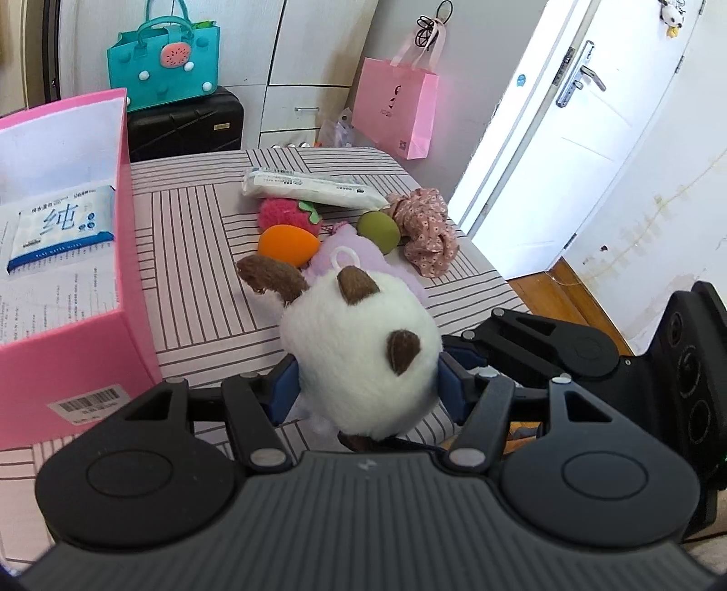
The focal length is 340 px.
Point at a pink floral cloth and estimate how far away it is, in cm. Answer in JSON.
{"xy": [420, 212], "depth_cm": 31.7}
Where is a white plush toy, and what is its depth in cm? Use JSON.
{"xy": [364, 343], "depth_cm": 12.8}
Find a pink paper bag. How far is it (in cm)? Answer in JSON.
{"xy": [395, 105], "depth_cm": 87.1}
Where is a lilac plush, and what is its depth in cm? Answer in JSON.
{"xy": [344, 238], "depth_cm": 27.0}
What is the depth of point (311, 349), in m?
0.13
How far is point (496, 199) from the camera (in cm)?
91.2
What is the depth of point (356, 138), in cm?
113.7
